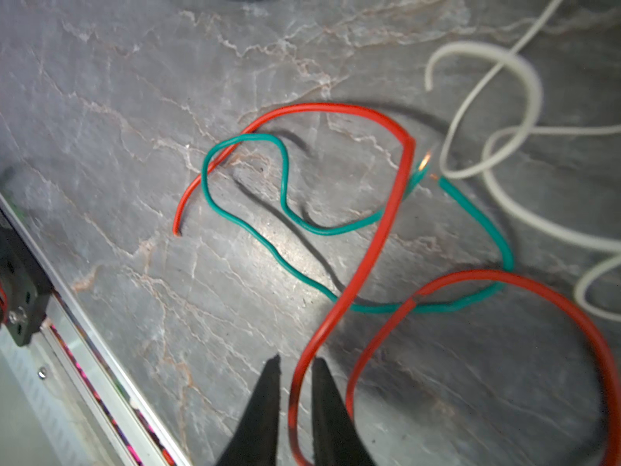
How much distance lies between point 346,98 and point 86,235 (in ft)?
0.653

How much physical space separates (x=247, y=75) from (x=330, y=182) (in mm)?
64

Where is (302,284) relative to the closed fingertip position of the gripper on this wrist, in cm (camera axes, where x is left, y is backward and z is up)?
(-0.3, -2.3, 2.6)

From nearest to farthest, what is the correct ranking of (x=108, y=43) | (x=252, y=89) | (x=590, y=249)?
(x=590, y=249) < (x=252, y=89) < (x=108, y=43)

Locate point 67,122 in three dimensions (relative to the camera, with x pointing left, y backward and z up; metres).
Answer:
(0.177, -0.177, 0.075)

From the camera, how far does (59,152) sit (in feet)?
0.602

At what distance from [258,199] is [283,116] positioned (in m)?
0.037

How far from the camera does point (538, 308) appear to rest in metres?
0.089

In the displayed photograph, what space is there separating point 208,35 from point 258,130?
0.055m

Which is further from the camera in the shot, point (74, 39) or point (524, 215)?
point (74, 39)

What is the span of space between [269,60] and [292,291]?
9.9cm

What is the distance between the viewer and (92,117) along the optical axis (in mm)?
166

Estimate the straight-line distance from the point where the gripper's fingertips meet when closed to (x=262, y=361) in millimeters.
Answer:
41

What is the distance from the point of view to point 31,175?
7.95 inches

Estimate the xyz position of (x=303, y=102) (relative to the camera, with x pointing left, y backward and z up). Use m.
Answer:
(0.003, -0.110, 0.052)

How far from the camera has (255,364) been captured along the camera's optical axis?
0.133 metres

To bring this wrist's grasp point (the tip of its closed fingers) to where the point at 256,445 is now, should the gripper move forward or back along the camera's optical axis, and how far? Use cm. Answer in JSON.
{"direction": "back", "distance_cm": 3.5}

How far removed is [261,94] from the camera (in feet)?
0.385

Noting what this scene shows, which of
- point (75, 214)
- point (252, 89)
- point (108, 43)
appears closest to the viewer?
point (252, 89)

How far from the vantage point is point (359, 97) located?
10.2 centimetres

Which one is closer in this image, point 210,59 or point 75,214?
point 210,59

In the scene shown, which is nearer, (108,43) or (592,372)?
(592,372)

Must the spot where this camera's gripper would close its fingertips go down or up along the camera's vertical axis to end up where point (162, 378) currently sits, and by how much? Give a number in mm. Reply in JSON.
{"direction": "down", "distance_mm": 37}

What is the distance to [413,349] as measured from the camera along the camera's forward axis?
10.4 cm

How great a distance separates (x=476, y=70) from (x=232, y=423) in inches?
4.79

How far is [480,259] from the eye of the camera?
9.3 cm

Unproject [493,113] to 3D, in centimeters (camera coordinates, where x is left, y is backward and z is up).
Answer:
(-5.9, -8.8, 3.6)
